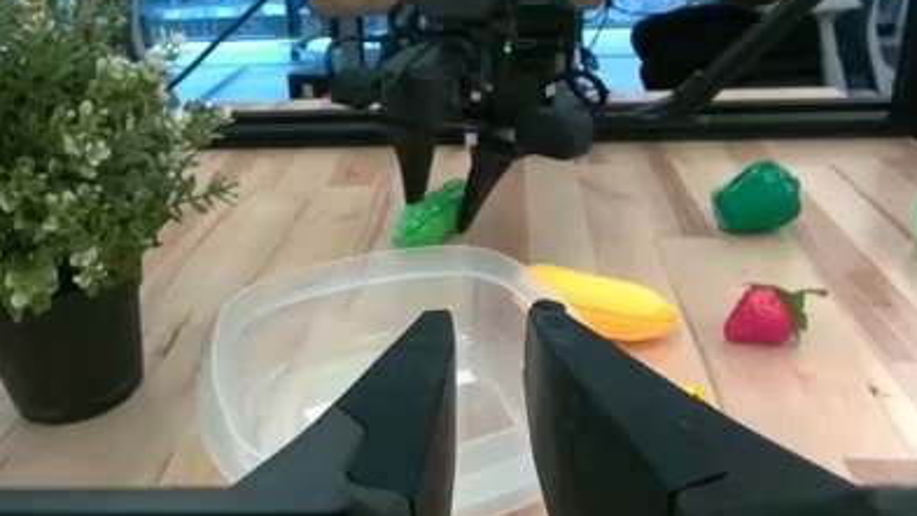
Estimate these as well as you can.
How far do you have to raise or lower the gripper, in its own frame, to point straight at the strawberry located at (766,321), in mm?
It's 142 millimetres down.

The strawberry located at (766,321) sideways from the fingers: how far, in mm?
Probably 182 millimetres right.

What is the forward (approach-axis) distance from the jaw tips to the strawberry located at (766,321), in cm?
27.0 centimetres or so.

